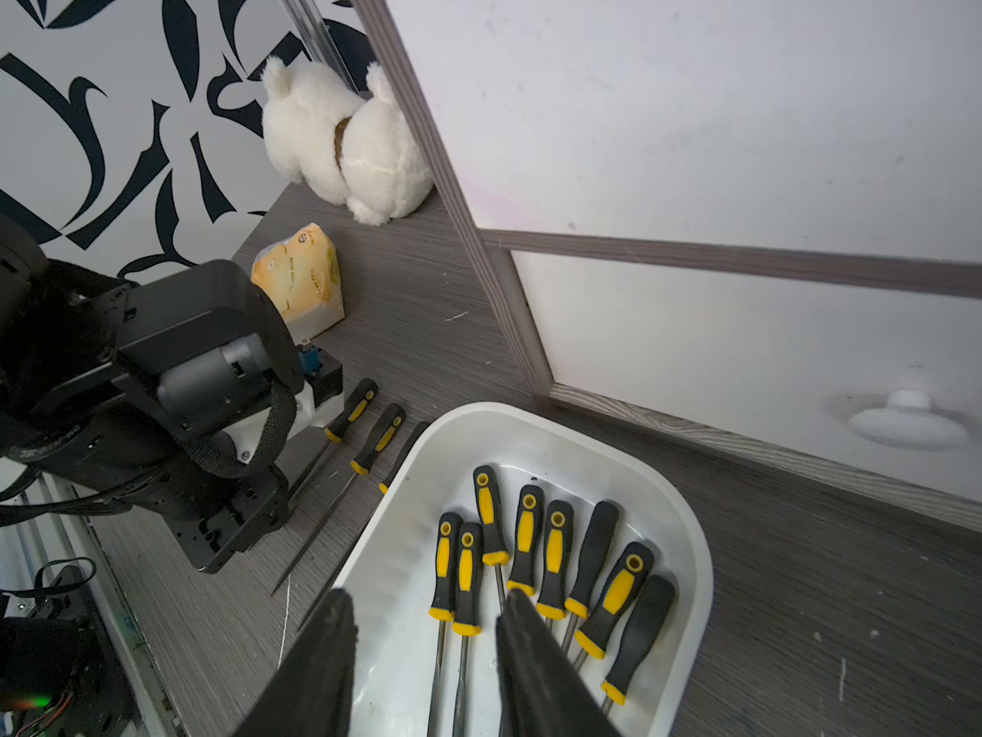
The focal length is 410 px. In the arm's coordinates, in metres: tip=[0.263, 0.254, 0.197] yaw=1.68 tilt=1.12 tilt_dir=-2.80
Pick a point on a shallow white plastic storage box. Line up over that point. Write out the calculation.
Shallow white plastic storage box: at (583, 471)
Where the gripper would land: (577, 651)
Error right in the picture ≈ 0.025 m
Error up in the picture ≈ 0.081 m
Picture right, in the arm's axes = (cos(yaw), sin(yaw)) = (cos(1.68), sin(1.68)) = (-0.109, 0.994)
Picture up, in the arm's axes = (-sin(yaw), cos(yaw)) = (-0.994, -0.109)
Move = error right × picture right + error up × picture up = 0.025 × (-0.109, 0.994) + 0.081 × (-0.994, -0.109) = (-0.083, 0.016) m
Goal = tip + move = (0.263, 0.254) + (-0.083, 0.016) = (0.180, 0.270) m
Distance to move = √((-0.083)² + 0.016²) = 0.085 m
Lined up before moving (within 0.02 m)? 0.085 ≥ 0.02, so no
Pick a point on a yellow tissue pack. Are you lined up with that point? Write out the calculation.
Yellow tissue pack: at (296, 267)
Where the gripper would land: (577, 651)
Error right in the picture ≈ -0.233 m
Error up in the picture ≈ 0.341 m
Picture right, in the arm's axes = (cos(yaw), sin(yaw)) = (cos(1.68), sin(1.68)) = (-0.109, 0.994)
Picture up, in the arm's axes = (-sin(yaw), cos(yaw)) = (-0.994, -0.109)
Move = error right × picture right + error up × picture up = -0.233 × (-0.109, 0.994) + 0.341 × (-0.994, -0.109) = (-0.314, -0.269) m
Goal = tip + move = (0.263, 0.254) + (-0.314, -0.269) = (-0.051, -0.015) m
Distance to move = √((-0.314)² + (-0.269)²) = 0.413 m
Lined up (within 0.02 m)? 0.413 ≥ 0.02, so no
